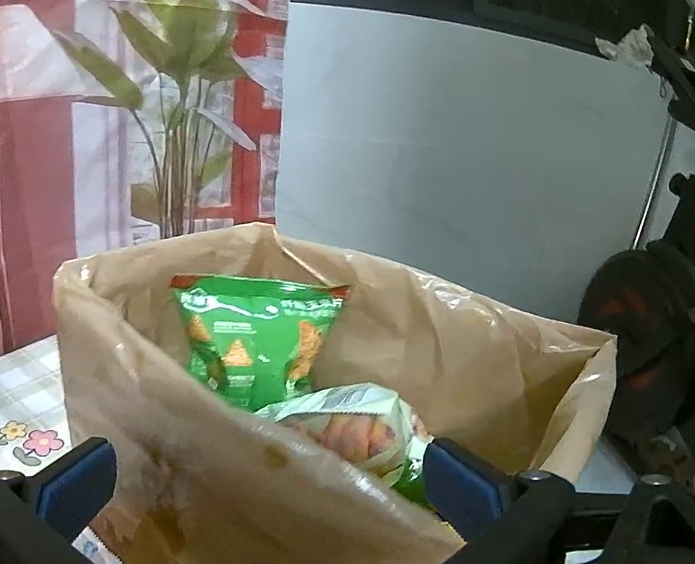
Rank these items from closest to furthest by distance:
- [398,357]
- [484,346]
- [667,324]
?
1. [484,346]
2. [398,357]
3. [667,324]

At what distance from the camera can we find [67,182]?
24.90 inches

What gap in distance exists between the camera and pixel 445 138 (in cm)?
127.1

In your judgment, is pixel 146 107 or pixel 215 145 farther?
pixel 215 145

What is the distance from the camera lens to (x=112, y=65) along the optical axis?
2.063 feet

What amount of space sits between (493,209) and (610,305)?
396mm

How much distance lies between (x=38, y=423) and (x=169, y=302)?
0.830ft

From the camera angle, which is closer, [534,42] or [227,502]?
[227,502]

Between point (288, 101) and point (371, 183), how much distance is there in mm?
270

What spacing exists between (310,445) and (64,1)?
61.9 cm

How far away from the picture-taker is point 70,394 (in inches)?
12.26

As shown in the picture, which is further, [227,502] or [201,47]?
[201,47]

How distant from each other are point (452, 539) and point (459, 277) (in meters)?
1.285

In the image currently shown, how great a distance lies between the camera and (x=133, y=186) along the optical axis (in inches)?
28.32

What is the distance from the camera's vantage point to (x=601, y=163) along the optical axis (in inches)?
54.42

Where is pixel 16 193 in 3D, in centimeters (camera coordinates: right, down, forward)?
(-39.4, -11.3, 57.7)

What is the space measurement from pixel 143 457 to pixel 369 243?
109.1cm

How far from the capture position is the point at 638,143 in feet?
4.551

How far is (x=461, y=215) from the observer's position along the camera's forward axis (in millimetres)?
1351

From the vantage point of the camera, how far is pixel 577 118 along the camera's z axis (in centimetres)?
132.5

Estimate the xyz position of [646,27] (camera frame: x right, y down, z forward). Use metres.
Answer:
(0.887, -0.730, 1.309)

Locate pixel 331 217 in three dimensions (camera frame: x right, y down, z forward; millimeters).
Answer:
(-35, -150, 1278)

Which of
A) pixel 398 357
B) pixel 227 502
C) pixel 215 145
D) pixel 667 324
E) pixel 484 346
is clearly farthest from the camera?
pixel 667 324
